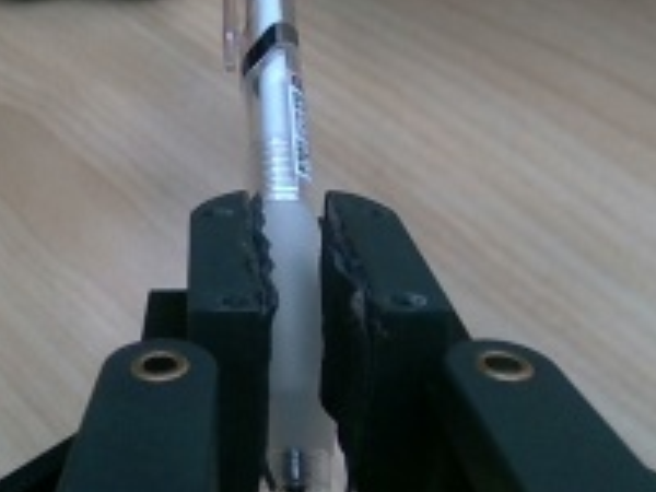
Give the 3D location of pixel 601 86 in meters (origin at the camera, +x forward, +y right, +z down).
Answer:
(0.201, 0.072, -0.043)

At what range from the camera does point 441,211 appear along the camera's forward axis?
17.4 cm

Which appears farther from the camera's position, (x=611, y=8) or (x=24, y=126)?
(x=611, y=8)

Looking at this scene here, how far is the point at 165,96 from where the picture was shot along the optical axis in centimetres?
18.6

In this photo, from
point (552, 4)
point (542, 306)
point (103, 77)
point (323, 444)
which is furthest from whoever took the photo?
point (552, 4)

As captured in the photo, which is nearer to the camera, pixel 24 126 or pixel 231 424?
pixel 231 424

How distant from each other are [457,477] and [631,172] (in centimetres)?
13.4

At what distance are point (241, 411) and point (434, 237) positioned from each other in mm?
101

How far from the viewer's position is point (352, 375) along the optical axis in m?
0.081

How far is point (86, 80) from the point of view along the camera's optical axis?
7.37 inches

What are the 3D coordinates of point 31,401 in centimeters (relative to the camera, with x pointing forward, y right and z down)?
(14.0, -6.0, 3.2)

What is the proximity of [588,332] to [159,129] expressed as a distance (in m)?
0.111

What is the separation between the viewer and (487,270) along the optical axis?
0.547 ft

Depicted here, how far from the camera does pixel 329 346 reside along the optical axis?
8.9cm

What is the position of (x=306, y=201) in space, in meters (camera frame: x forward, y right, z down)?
(0.096, -0.003, -0.006)

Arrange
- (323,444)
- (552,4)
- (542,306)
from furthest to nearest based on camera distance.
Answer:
(552,4), (542,306), (323,444)

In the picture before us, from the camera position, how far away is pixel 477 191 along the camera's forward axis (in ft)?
0.584

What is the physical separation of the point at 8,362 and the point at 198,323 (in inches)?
3.53

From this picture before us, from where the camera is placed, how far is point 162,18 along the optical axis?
0.664ft

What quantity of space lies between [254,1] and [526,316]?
0.088m

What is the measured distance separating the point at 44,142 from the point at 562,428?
0.150m

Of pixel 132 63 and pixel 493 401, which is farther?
pixel 132 63

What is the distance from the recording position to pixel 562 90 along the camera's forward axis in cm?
19.9
